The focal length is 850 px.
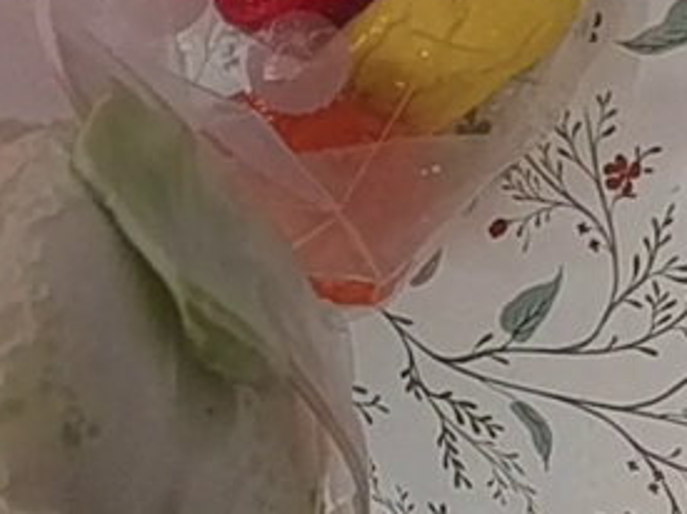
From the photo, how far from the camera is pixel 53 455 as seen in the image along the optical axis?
0.078 metres

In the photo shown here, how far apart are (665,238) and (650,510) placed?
94 millimetres

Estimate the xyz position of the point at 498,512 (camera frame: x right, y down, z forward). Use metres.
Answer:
(0.057, 0.097, 0.308)

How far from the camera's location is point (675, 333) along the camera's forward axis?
0.253 m

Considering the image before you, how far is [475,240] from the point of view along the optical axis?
298 millimetres

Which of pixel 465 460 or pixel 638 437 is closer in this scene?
pixel 638 437

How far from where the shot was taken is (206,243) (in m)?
0.099

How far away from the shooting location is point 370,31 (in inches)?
9.30

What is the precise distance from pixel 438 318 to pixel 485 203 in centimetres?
4.8

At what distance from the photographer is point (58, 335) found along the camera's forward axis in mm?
80

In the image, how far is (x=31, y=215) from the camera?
82 mm

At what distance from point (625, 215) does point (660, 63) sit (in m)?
0.050

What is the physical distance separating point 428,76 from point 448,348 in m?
0.114

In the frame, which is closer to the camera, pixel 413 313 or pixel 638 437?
pixel 638 437

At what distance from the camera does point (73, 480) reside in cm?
8.0

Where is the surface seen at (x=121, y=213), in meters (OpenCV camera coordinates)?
(-0.023, -0.005, 0.088)

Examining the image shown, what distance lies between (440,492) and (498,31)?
0.184 meters

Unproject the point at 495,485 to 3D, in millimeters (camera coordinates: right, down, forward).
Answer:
(56, 86, 308)

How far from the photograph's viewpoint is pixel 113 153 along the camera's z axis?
0.090 metres
